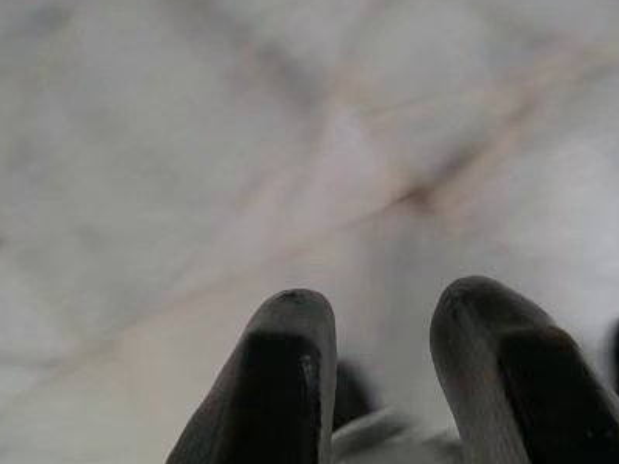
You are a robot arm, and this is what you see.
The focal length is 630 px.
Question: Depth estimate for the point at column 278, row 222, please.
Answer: 0.672 m.

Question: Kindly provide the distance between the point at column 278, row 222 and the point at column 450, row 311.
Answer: 0.580 m.

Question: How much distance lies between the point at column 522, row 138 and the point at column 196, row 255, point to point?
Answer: 0.370 m.

